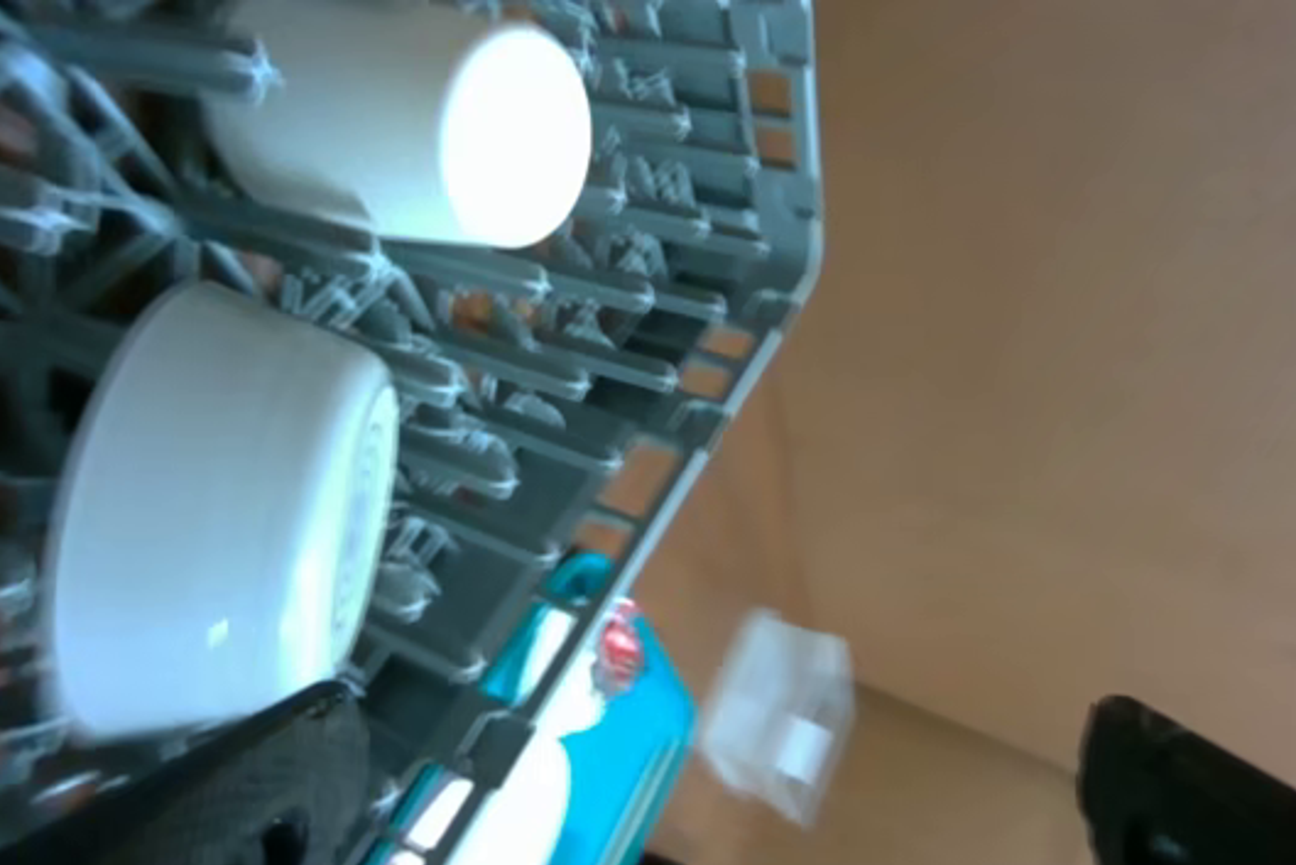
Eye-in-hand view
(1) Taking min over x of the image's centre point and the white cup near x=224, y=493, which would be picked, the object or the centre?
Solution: the object
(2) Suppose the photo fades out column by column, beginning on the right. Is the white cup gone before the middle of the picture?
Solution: no
